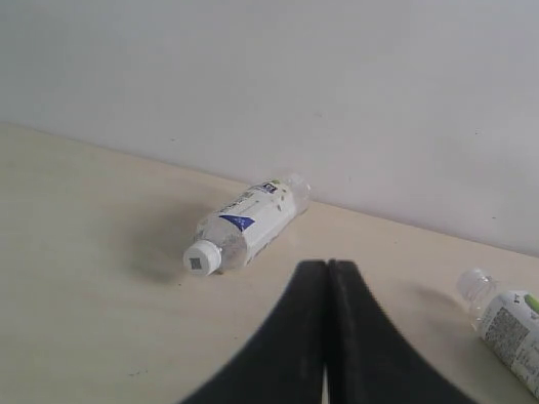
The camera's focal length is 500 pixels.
lateral move to align with the white-blue labelled bottle at (249, 225) ... Left: 8 centimeters
the white-blue labelled bottle at (249, 225) camera depth ... 49 centimeters
